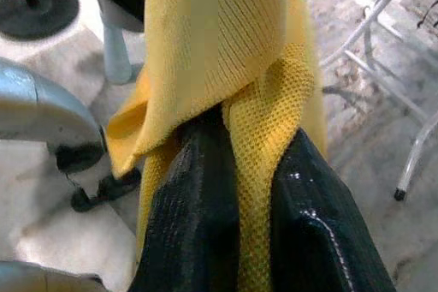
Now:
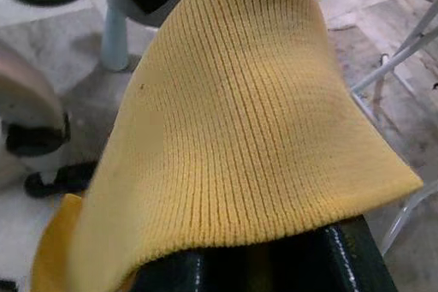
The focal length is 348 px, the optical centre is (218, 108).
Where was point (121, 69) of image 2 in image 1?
[127, 80]
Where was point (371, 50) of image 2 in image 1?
[352, 6]
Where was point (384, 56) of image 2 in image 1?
[366, 8]
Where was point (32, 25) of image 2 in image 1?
[35, 58]
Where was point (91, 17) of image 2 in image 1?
[87, 39]
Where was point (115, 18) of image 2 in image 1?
[113, 34]
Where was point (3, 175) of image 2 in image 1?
[49, 199]
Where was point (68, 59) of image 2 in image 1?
[77, 82]
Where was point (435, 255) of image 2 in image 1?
out of view
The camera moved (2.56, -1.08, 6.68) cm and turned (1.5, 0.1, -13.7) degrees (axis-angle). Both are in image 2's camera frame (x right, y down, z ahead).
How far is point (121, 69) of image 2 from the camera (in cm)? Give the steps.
Same point in image 1: (127, 80)
Lens distortion: small
Without the rotation = (127, 80) rotated by (-1.5, -0.1, 13.7) degrees = (135, 68)
Disparity in x = 135 - 121 = 14 px
Pixels from centre = 135 - 218 = -83 px
Depth = (focal length · move right - pixels from centre · move ahead) / disparity = (348 · 2.56 - (-83) · 6.68) / 14 = (890.88 - (-554.44)) / 14 = 1445.32 / 14 = 103.2 cm
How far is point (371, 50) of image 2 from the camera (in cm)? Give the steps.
Same point in image 1: (352, 6)
Lens distortion: small
Without the rotation = (352, 6) rotated by (-1.5, -0.1, 13.7) degrees = (370, 50)
Disparity in x = 370 - 371 = -1 px, too small to triangulate
Depth ≈ 127.4 cm
